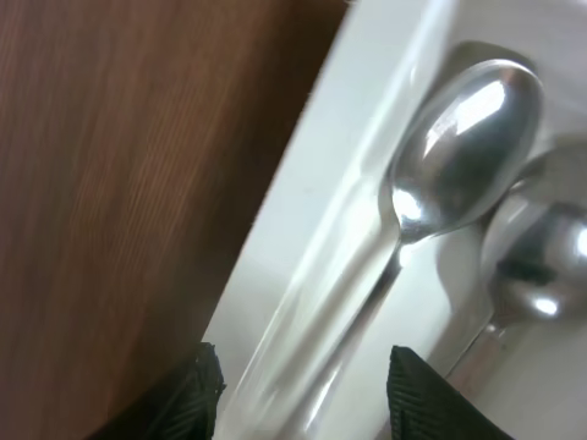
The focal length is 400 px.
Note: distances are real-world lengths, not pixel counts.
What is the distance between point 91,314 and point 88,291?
1.5 centimetres

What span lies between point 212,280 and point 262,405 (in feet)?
0.215

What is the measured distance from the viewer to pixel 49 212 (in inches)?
8.92

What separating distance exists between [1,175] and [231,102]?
0.533 feet

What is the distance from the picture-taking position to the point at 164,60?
6.90 inches

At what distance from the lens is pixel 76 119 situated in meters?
0.203

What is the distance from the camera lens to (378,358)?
0.176 metres

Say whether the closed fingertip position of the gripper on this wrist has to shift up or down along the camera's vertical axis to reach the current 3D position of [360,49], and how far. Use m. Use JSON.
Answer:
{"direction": "up", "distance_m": 0.083}

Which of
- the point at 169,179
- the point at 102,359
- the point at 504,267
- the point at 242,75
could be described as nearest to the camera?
the point at 504,267

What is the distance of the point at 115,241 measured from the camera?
212mm

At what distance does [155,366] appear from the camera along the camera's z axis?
8.84 inches

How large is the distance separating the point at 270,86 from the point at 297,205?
59 millimetres

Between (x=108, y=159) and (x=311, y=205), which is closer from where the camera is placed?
(x=311, y=205)

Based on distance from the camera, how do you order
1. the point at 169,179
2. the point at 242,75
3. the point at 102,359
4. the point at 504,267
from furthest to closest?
the point at 102,359, the point at 169,179, the point at 242,75, the point at 504,267

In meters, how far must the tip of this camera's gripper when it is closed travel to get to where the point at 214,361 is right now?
0.020

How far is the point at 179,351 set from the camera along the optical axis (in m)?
0.216

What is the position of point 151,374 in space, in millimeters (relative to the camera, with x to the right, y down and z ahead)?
(-82, 89, 228)

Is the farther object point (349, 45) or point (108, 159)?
point (108, 159)

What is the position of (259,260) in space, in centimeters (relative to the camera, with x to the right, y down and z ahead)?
(-1.2, 1.5, 14.4)

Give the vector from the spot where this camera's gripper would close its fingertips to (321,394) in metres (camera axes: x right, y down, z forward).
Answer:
(0.012, 0.050, 0.096)

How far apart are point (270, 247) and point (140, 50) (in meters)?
0.113

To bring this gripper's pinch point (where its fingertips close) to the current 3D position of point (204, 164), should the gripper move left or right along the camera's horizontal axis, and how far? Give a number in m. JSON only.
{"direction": "left", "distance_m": 0.041}

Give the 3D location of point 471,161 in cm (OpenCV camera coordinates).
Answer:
(5.7, -1.9, 12.6)

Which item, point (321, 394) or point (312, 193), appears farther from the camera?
point (321, 394)

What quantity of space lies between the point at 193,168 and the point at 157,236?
0.141 feet

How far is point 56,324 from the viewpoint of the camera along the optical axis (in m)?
0.249

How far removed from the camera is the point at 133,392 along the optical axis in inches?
9.33
